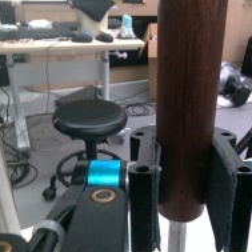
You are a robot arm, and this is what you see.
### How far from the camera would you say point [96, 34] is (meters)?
1.630 m

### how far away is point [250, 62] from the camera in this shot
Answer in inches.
119.6 in

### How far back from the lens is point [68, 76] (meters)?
1.984 m

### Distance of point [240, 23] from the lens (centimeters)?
301.8 cm

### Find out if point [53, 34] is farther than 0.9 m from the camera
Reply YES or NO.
YES

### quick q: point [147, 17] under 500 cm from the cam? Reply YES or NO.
YES

